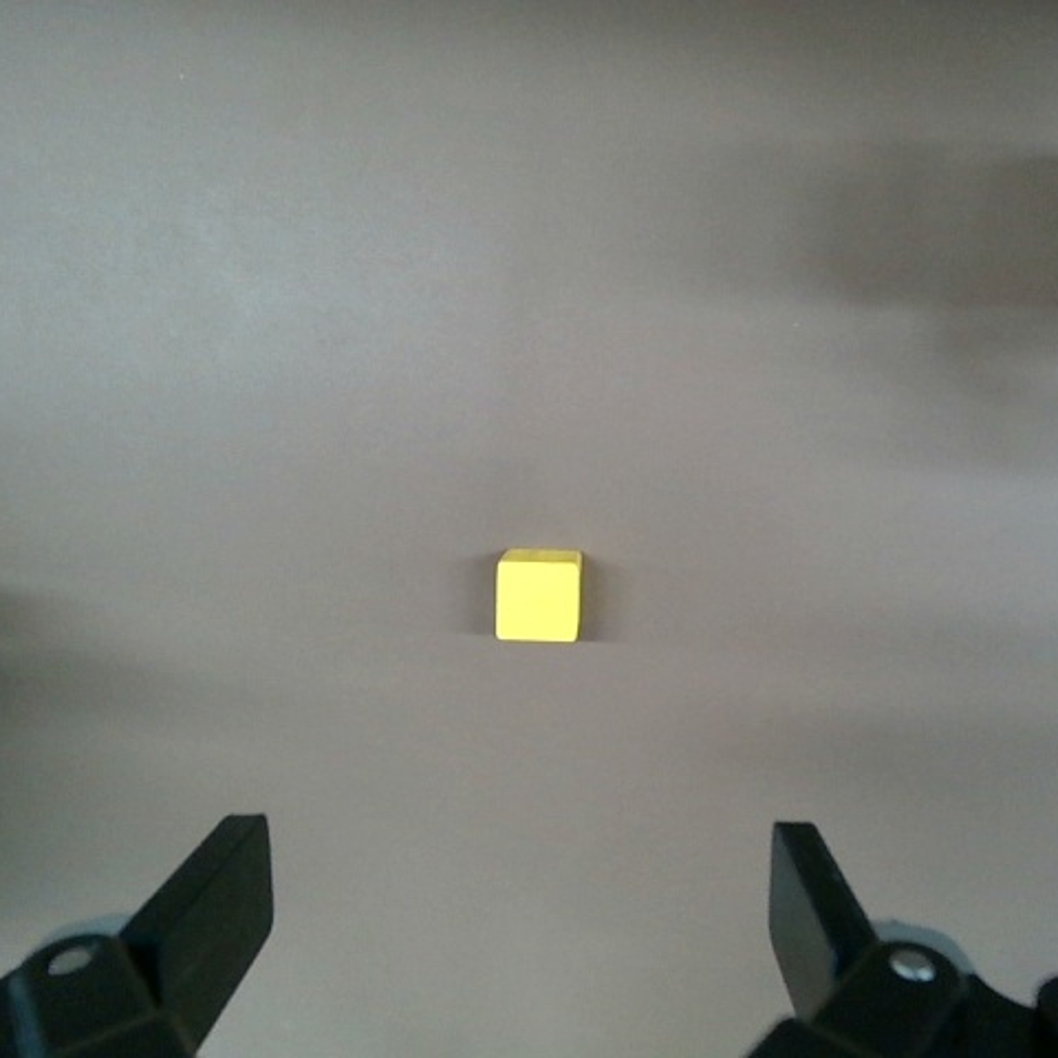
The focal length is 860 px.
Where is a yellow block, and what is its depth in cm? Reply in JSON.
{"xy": [541, 596], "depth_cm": 51.7}
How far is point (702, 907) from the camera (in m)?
0.599
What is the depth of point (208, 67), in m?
0.533
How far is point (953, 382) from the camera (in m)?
0.543
